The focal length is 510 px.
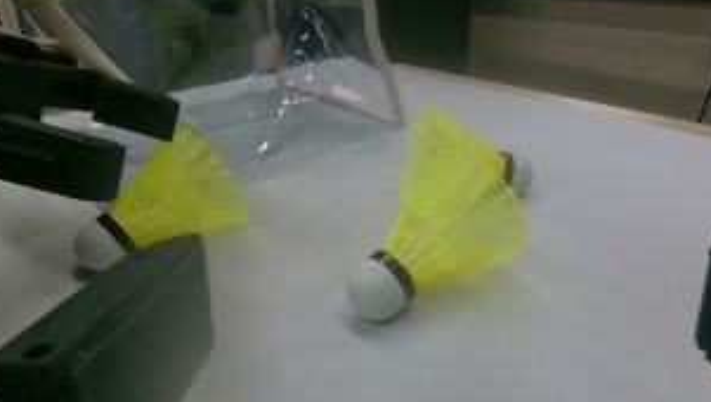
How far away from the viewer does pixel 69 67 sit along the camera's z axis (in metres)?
0.260

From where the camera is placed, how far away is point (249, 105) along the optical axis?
42.2cm

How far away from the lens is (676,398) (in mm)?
169

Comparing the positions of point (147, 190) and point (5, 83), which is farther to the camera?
point (147, 190)

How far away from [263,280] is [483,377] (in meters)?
0.119

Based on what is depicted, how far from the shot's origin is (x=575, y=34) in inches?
62.37

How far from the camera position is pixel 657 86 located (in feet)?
4.744

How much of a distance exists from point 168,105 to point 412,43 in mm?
972

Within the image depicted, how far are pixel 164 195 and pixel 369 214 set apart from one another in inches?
4.45

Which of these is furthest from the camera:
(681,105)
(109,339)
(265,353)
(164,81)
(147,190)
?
(681,105)

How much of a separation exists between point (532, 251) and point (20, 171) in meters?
0.224

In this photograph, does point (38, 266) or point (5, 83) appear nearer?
point (5, 83)

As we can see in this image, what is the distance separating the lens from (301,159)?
0.394m

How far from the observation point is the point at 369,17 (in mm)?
391

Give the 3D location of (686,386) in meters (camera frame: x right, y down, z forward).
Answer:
(0.121, 0.068, 0.174)

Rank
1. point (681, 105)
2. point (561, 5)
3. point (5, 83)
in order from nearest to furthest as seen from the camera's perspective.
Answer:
point (5, 83) → point (681, 105) → point (561, 5)

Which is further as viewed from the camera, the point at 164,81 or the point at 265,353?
the point at 164,81

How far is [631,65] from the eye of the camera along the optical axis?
4.864 ft

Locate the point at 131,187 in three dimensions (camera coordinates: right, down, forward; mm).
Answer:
(-114, -6, 276)

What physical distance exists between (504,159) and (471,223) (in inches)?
3.95

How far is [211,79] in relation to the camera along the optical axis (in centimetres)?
35.6

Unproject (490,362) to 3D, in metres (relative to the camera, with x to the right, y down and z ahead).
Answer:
(0.052, 0.063, 0.193)

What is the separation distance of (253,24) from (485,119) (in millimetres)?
218
